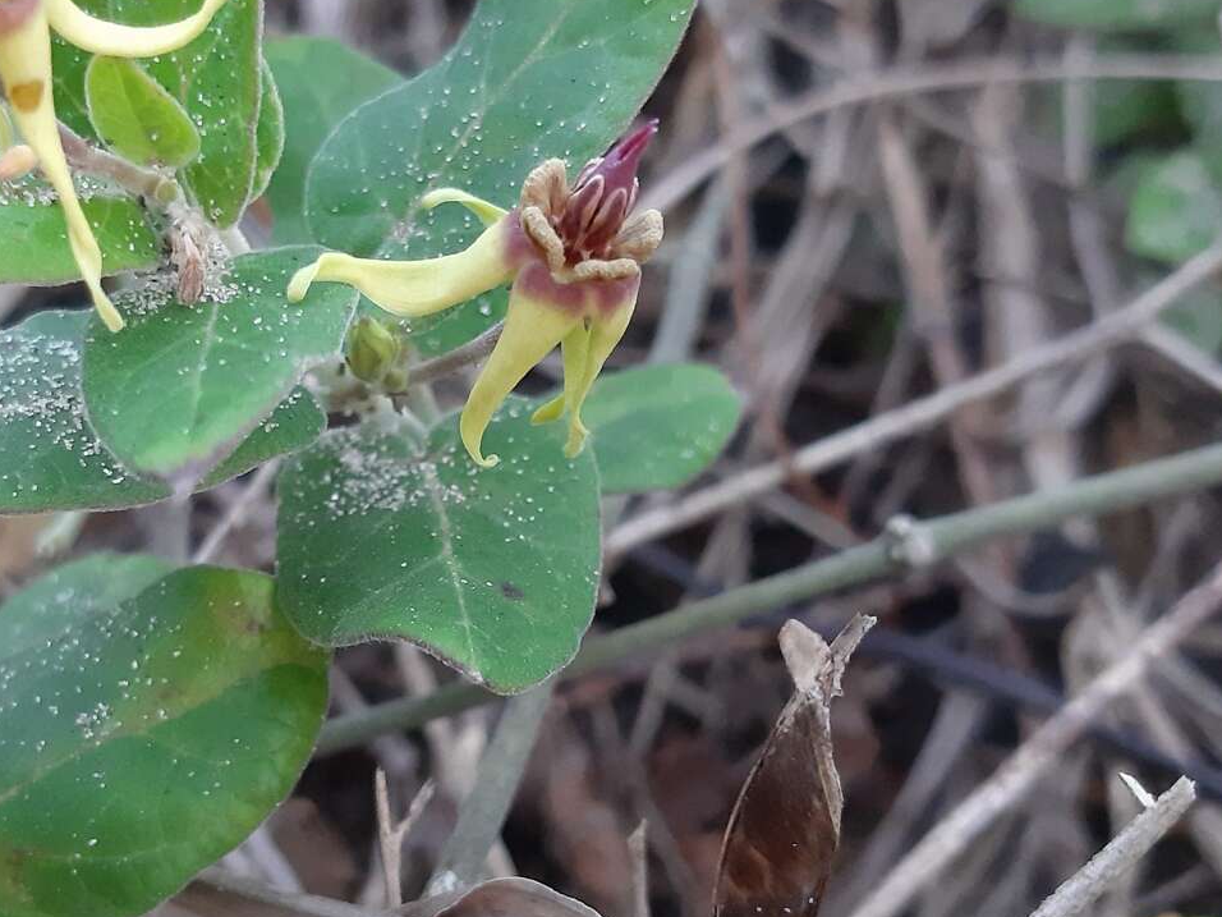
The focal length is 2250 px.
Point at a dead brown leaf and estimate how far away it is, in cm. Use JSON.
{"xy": [784, 834], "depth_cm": 14.2}
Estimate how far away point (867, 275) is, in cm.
24.2
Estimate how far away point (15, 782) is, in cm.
14.7
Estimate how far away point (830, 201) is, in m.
0.243
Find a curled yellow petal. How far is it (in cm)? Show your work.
Position in the image: (47, 148)
Opposite edges: (14, 33), (113, 331)
Size in the image = √((113 - 14)² + (331 - 33)²) = 314 px
Physical size ≈ 1.6 cm
Depth = focal length × physical size / size in the image = 2250 × 1.6 / 314 = 11.5 cm
